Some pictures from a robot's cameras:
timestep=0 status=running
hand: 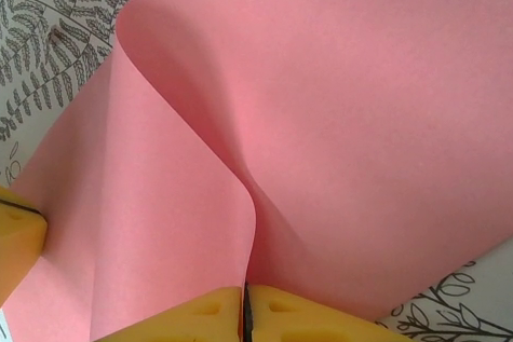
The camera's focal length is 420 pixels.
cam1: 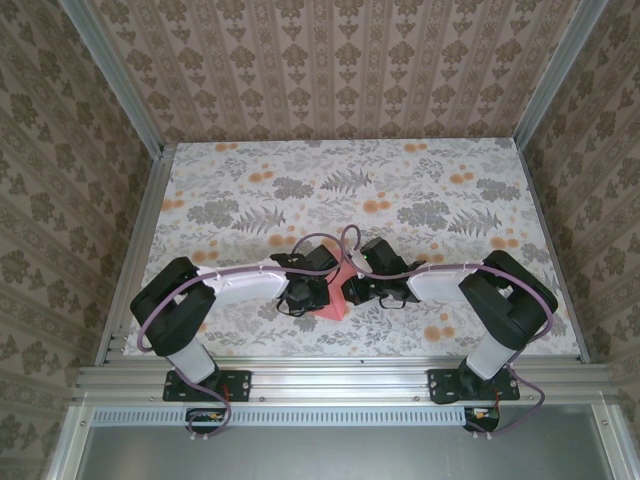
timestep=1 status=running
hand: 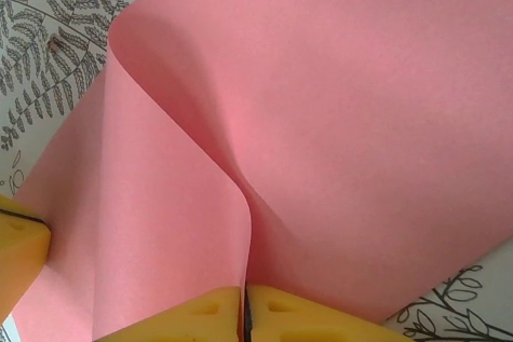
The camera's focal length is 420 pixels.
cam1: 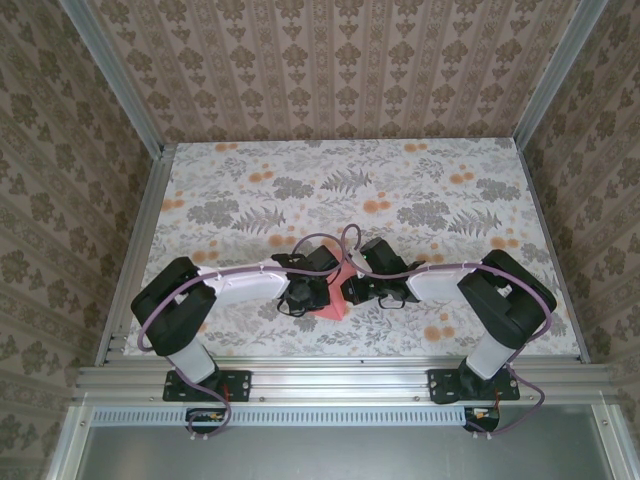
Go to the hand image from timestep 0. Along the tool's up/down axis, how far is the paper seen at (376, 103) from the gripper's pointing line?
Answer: 1.7 in up
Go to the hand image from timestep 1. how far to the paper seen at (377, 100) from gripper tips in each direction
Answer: 1.0 in to the right / 1.7 in up / 0.4 in forward
